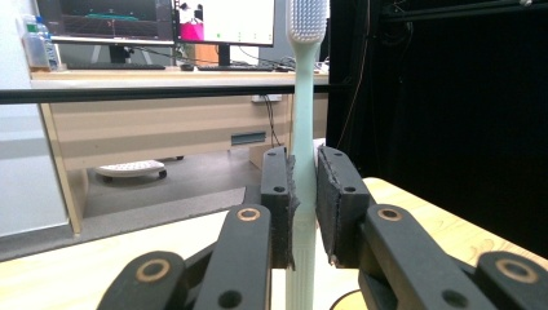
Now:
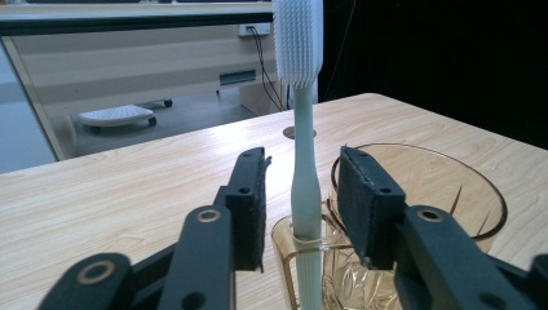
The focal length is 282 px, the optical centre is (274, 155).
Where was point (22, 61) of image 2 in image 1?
[53, 119]
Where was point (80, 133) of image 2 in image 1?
[92, 182]
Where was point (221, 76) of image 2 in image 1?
[233, 137]
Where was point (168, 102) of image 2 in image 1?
[180, 157]
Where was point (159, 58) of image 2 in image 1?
[176, 119]
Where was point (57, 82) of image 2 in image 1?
[80, 138]
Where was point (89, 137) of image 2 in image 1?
[100, 186]
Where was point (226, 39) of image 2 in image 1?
[240, 104]
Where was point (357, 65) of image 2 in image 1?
[363, 133]
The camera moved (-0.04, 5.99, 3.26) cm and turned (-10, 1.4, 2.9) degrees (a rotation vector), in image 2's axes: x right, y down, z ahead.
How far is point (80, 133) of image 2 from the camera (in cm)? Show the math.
In image 1: (92, 182)
Lens distortion: small
Corrected for the turn = (92, 182) rotated by (10, -1.4, -2.9) degrees = (83, 142)
Disparity in y = 142 - 133 = 9 px, too small to triangulate
Estimated depth ≈ 172.4 cm
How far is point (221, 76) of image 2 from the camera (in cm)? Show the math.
In image 1: (233, 137)
Lens distortion: small
Corrected for the turn = (233, 137) rotated by (10, -1.4, -2.9) degrees = (223, 89)
Disparity in y = 89 - 76 = 13 px
Pixels from centre = 89 - 155 = -66 px
Depth = (focal length * move down - pixels from centre * move ahead) / disparity = (282 * 5.99 - (-66) * 3.26) / 13 = (1689.18 - (-215.16)) / 13 = 1904.34 / 13 = 146.5 cm
